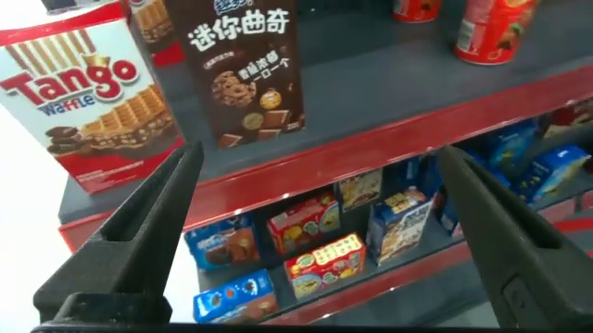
### What distance separates the wafer box @ [88, 92] from the camera?
Approximately 21cm.

### how far is the wafer box @ [88, 92] from the spot at [285, 58] in real life
Looks like 14cm.

### How far does the camera sit from the spot at [285, 58]?
I'd estimate 24cm.

### Could you estimate how far the spot at [96, 92] is from the camera?
21cm from the camera.

### Tell me the distance from the viewpoint to the spot at [245, 266].
Approximately 66cm.

### Is the spot at [284, 51] less than 60cm from the camera?
Yes

### Work out how far the spot at [88, 177] is from the camera's viewpoint.
Approximately 26cm.

